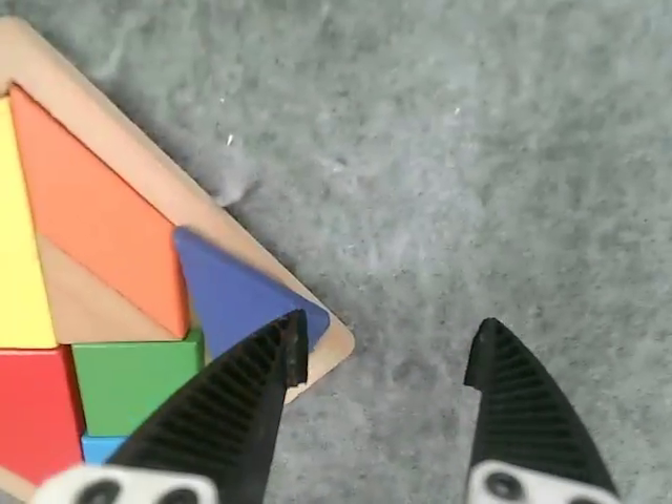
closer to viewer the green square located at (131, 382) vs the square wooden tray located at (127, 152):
The square wooden tray.
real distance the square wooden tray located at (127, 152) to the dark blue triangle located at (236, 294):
0.051 meters.
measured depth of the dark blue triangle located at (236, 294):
0.147 meters.
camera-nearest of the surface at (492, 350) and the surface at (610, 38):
The surface at (492, 350).
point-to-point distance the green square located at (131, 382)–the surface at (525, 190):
0.145 meters.
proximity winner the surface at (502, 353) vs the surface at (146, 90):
The surface at (502, 353).
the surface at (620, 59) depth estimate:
0.151 meters.
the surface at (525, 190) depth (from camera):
0.162 meters.
